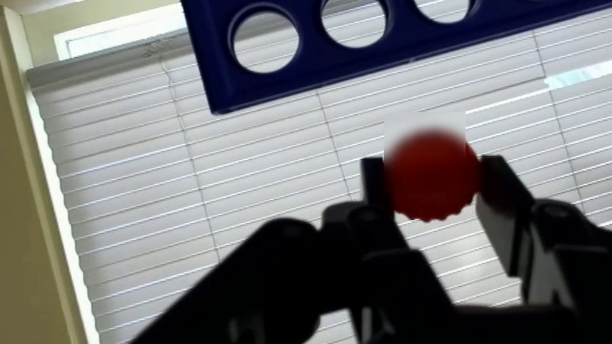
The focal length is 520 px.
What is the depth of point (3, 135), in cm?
67.7
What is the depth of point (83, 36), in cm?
74.5
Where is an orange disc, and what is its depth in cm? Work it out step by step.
Location: (430, 186)
Endpoints: (385, 176), (479, 168)
Apparent size = √((479 − 385)² + (176 − 168)²) = 94 px
Real size ≈ 2.9 cm
Distance from the camera = focal length × real size ÷ apparent size = 520 × 2.9 ÷ 94 = 16.0 cm
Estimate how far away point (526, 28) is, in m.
0.198
